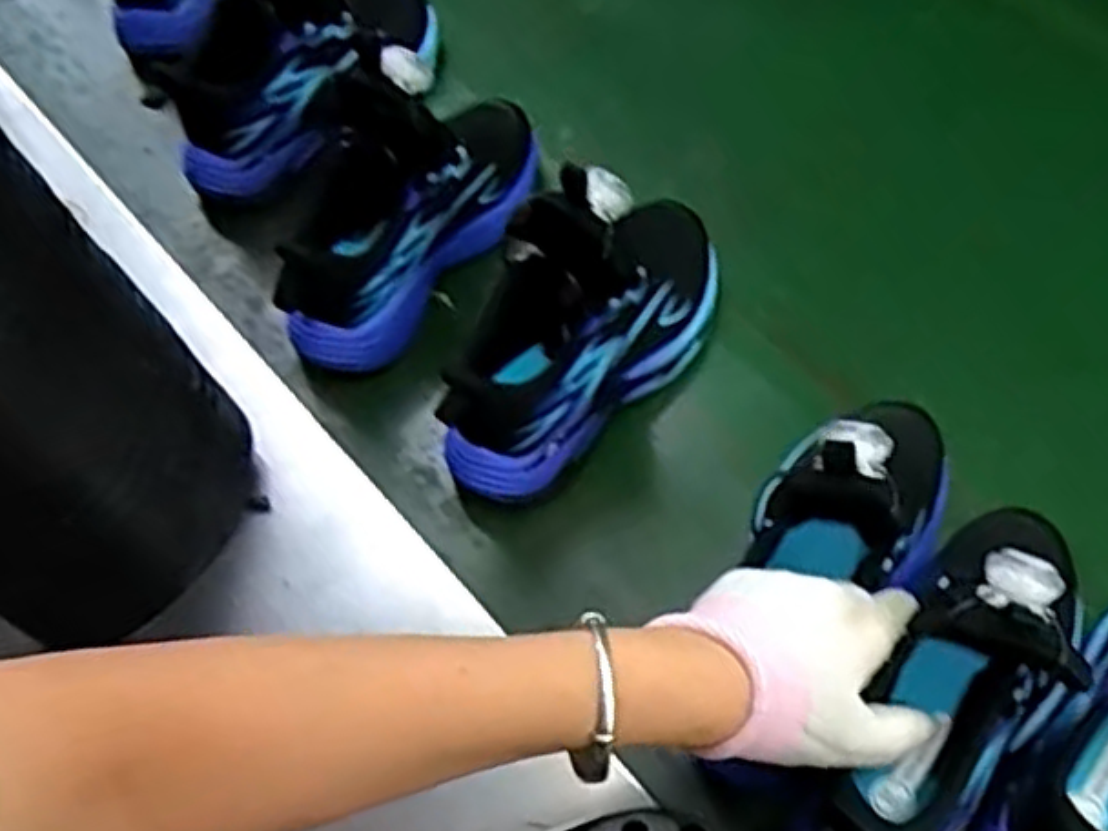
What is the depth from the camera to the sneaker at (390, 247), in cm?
63.4
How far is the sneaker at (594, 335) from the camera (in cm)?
59.2
